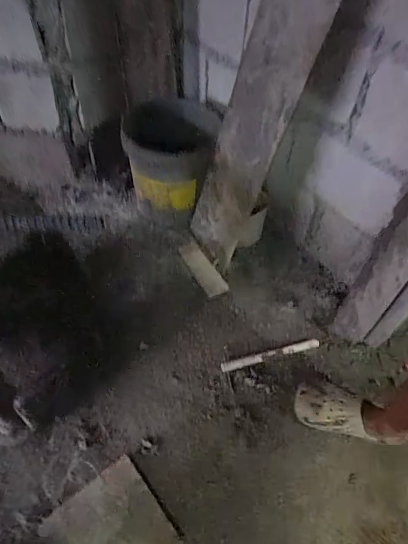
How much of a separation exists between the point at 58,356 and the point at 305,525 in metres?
0.713

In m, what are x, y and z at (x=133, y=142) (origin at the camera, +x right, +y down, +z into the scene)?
(-0.209, -0.383, 1.152)

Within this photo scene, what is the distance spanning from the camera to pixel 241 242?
1298 millimetres

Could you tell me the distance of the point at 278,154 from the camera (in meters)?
1.041

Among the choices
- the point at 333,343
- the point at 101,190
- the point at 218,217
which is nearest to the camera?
the point at 333,343

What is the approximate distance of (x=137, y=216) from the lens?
56.61 inches

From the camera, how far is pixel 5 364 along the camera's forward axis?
0.940 metres

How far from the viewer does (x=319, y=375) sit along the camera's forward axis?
1069 mm

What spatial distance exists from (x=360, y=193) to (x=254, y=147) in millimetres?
333

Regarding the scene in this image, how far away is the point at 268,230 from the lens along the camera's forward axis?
126.8 centimetres

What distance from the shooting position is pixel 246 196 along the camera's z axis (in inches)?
46.37

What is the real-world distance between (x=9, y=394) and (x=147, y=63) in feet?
3.096

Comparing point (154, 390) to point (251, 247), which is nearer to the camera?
point (154, 390)

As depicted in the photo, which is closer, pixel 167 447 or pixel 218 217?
pixel 167 447

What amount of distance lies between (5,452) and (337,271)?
1.090 meters

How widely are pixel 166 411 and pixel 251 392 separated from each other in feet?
0.746

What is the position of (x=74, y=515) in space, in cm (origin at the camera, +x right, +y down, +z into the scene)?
(-28.4, 53.2, 85.5)

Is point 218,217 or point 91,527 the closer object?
point 91,527

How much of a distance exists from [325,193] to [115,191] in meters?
0.802

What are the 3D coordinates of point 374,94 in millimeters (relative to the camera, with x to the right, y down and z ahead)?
(380, -395, 868)

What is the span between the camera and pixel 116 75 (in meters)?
1.146

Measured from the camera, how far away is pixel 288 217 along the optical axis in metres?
1.220

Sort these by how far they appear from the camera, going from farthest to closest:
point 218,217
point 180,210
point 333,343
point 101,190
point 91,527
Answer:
point 101,190 > point 180,210 > point 218,217 > point 333,343 > point 91,527
